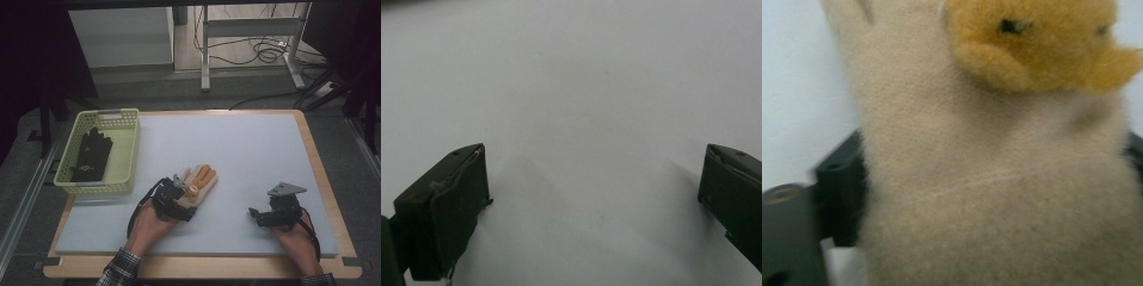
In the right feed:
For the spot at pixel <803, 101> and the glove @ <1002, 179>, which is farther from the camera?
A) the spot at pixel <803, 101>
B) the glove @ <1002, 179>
A
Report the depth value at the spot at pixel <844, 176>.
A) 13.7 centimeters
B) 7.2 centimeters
B
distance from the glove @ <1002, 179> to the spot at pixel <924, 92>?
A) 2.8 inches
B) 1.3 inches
B
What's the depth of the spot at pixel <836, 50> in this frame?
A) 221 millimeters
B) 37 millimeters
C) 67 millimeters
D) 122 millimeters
D
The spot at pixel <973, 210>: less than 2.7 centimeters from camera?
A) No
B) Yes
A
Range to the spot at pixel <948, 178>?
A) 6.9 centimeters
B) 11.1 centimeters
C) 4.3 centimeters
A
